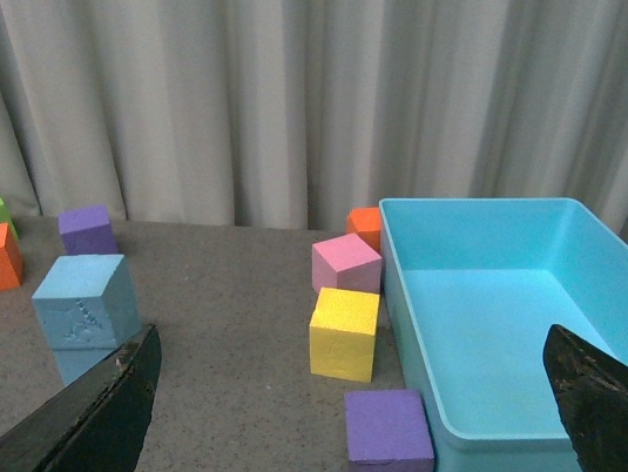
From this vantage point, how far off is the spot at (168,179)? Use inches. It's roughly 27.1 in from the lens.
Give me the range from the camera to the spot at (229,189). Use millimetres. 692 mm.
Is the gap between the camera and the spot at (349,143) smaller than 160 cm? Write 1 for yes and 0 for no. 1
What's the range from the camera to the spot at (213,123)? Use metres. 0.630 m or so.
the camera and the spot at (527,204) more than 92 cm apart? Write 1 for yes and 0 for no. 0
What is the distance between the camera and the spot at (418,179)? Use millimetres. Close to 718 mm.
